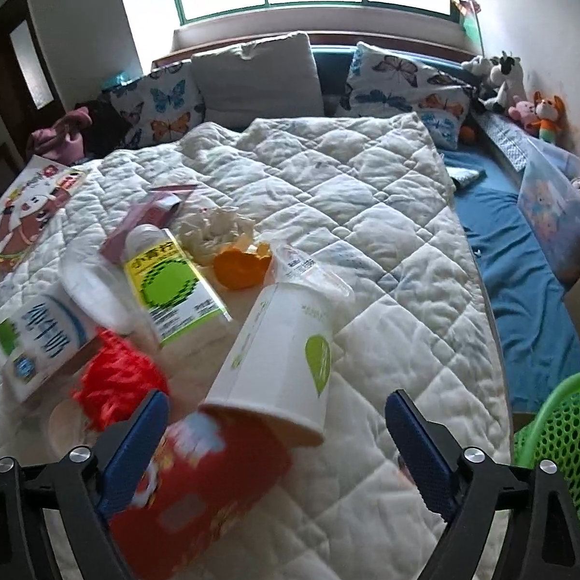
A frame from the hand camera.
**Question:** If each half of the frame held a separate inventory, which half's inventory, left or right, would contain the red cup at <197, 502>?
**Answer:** left

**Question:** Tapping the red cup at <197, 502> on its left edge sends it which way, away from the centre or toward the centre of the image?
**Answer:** toward the centre

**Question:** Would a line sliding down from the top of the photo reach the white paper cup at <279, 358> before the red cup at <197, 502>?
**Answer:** yes

